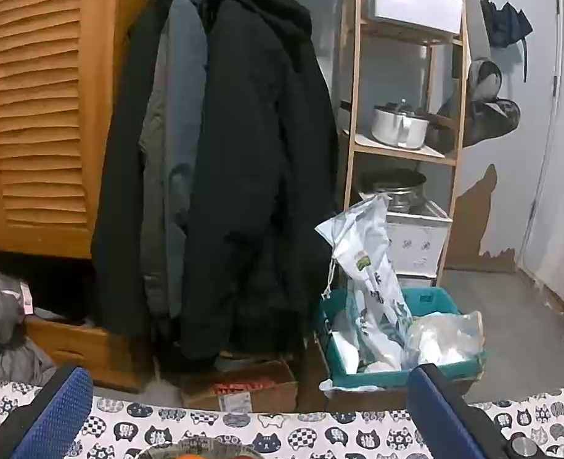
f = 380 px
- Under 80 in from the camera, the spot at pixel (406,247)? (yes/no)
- Yes
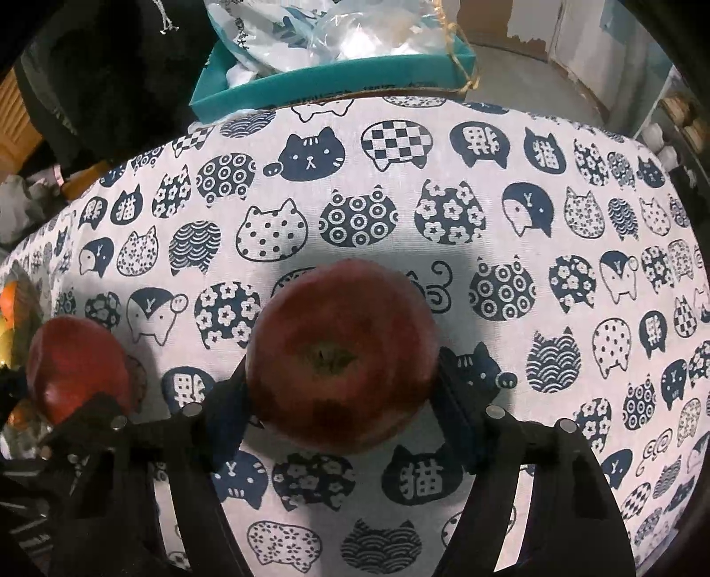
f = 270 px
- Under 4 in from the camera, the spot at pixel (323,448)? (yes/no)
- Yes
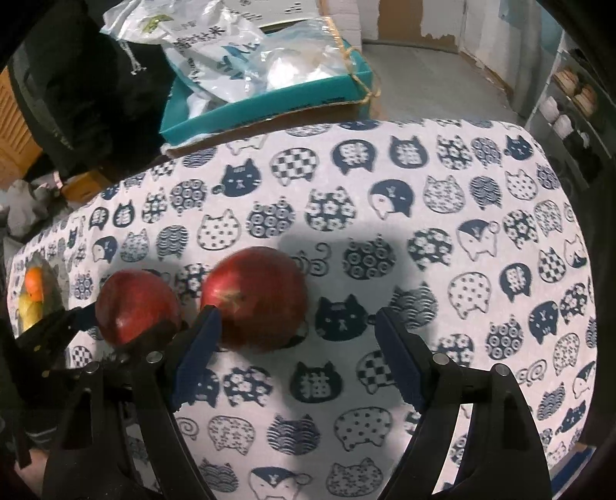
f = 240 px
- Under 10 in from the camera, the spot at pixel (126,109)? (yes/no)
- No
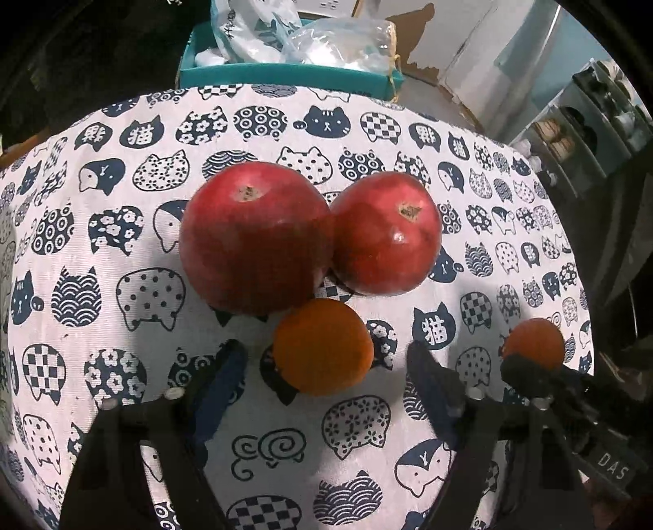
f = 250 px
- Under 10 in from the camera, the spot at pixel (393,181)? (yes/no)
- Yes
